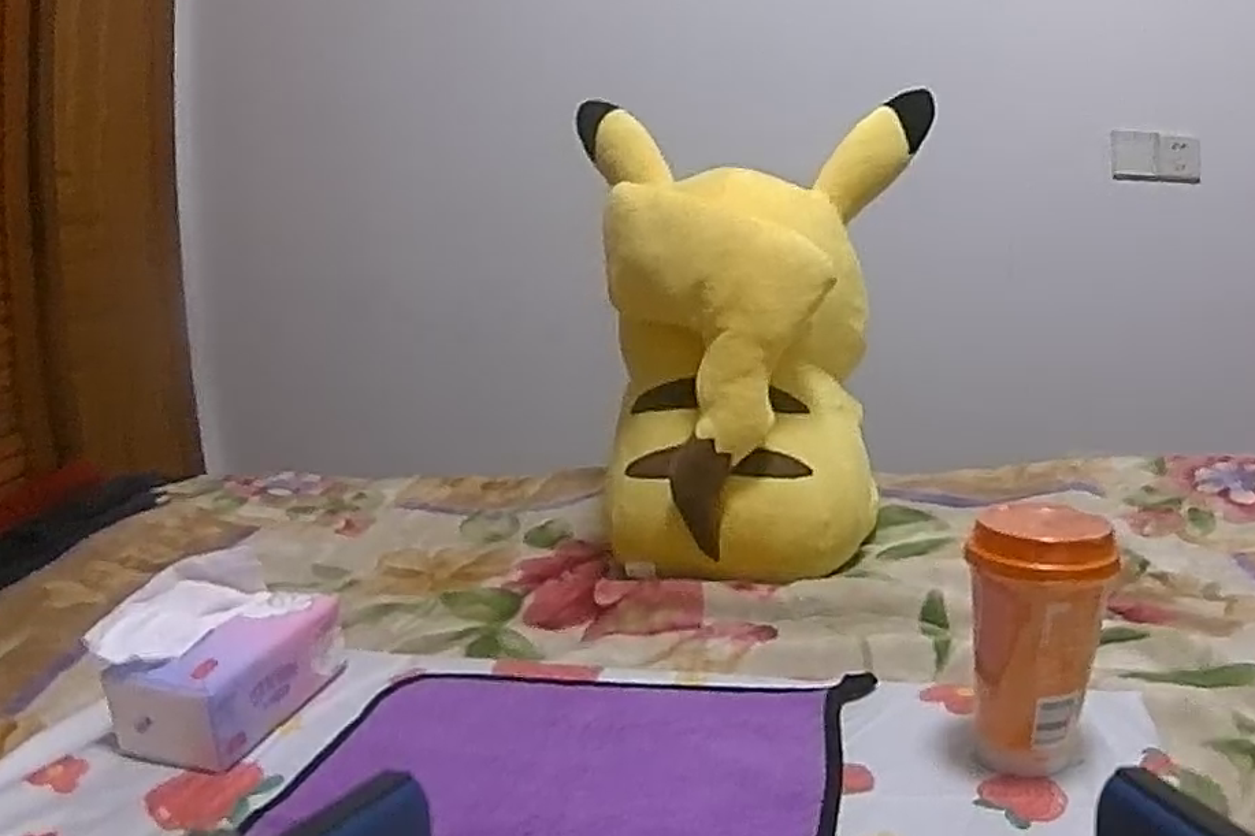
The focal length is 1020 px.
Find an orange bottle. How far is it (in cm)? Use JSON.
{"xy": [1040, 565], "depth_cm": 48.5}
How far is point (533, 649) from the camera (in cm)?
74.4
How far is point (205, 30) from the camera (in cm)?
171.8
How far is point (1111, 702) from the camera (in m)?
0.608
